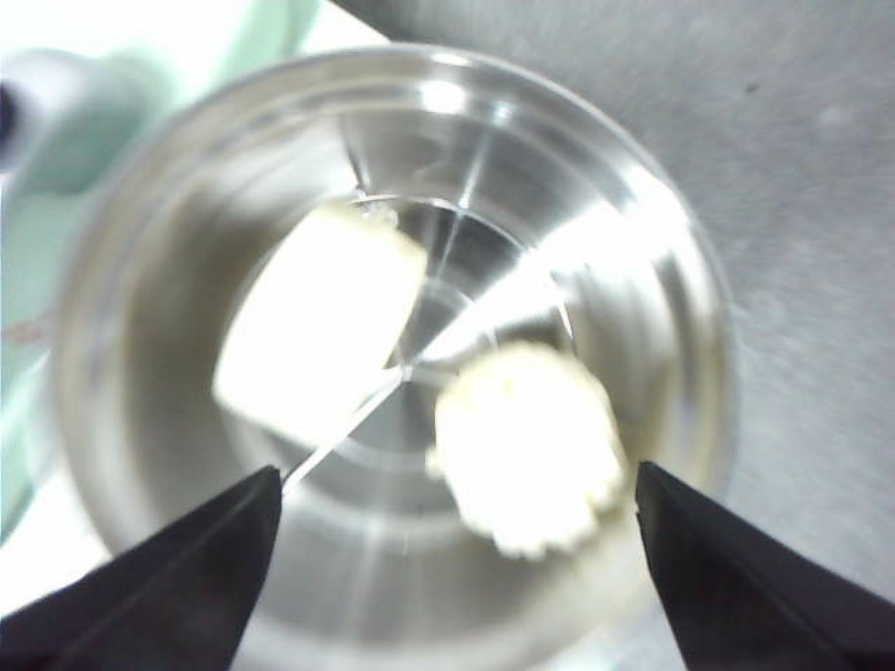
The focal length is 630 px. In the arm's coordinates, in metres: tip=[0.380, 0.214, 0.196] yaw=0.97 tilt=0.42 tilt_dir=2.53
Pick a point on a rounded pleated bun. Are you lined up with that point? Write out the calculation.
Rounded pleated bun: pixel (533, 449)
Where the gripper would land: (459, 449)
Offset right in the picture ≈ 0.019 m
Offset up in the picture ≈ 0.002 m
Picture right, in the arm's axes = (cos(yaw), sin(yaw)) = (cos(0.97), sin(0.97)) = (0.565, 0.825)
Picture up, in the arm's axes = (-sin(yaw), cos(yaw)) = (-0.825, 0.565)
Move = offset right × picture right + offset up × picture up = 0.019 × (0.565, 0.825) + 0.002 × (-0.825, 0.565) = (0.009, 0.017) m
Target = tip + move = (0.380, 0.214) + (0.009, 0.017) = (0.389, 0.231) m
Length of the move = √(0.009² + 0.017²) = 0.019 m
Lined up (within 0.02 m)? 0.019 < 0.02, so yes
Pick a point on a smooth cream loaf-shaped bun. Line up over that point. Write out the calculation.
Smooth cream loaf-shaped bun: pixel (318, 325)
Where the gripper would land: (459, 449)
Offset right in the picture ≈ -0.035 m
Offset up in the picture ≈ 0.033 m
Picture right, in the arm's axes = (cos(yaw), sin(yaw)) = (cos(0.97), sin(0.97)) = (0.565, 0.825)
Picture up, in the arm's axes = (-sin(yaw), cos(yaw)) = (-0.825, 0.565)
Move = offset right × picture right + offset up × picture up = -0.035 × (0.565, 0.825) + 0.033 × (-0.825, 0.565) = (-0.047, -0.010) m
Target = tip + move = (0.380, 0.214) + (-0.047, -0.010) = (0.333, 0.204) m
Length of the move = √((-0.047)² + (-0.010)²) = 0.048 m
Already lined up (within 0.02 m)? 0.048 ≥ 0.02, so no
